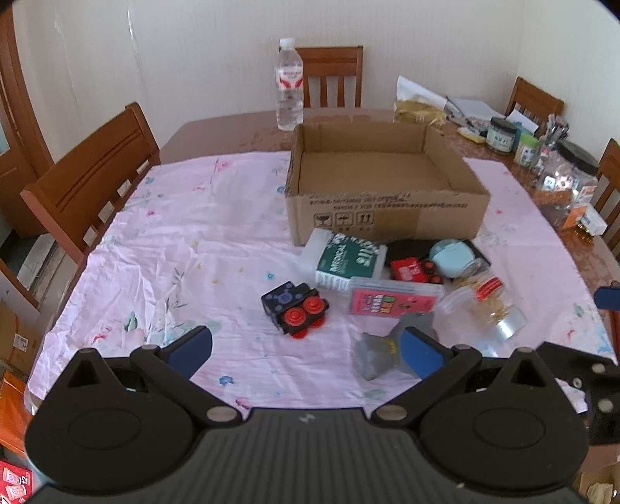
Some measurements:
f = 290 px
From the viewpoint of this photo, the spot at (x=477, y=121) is 26.1 inches away.
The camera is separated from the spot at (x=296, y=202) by 12.0 inches.
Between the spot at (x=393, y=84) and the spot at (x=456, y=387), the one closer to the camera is the spot at (x=456, y=387).
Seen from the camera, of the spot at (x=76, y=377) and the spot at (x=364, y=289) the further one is the spot at (x=364, y=289).
